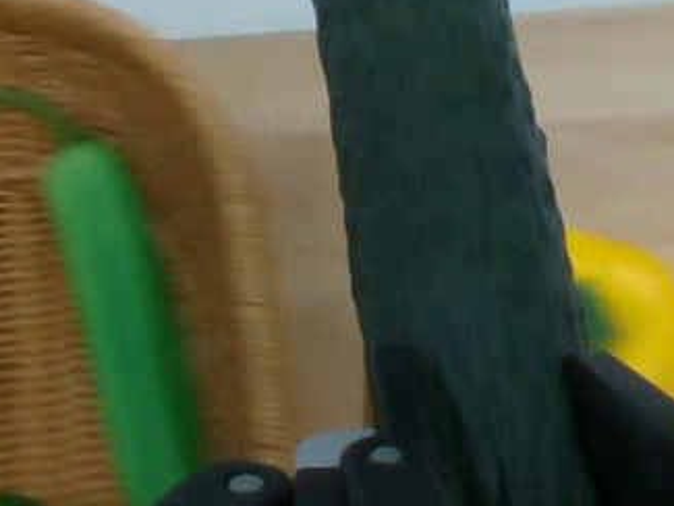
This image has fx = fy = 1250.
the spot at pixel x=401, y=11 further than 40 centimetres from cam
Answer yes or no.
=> no
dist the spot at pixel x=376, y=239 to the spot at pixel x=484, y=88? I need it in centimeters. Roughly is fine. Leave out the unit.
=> 3
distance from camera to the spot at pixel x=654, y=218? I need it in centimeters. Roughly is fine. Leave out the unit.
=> 43
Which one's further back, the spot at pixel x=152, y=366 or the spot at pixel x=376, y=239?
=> spot at pixel x=152, y=366
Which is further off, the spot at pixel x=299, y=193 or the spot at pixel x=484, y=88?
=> spot at pixel x=299, y=193
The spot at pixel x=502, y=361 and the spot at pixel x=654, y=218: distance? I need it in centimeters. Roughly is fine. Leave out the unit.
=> 26
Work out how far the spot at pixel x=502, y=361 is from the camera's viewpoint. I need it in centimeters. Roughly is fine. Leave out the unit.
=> 19
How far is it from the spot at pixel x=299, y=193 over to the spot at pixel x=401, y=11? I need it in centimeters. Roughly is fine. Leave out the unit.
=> 26
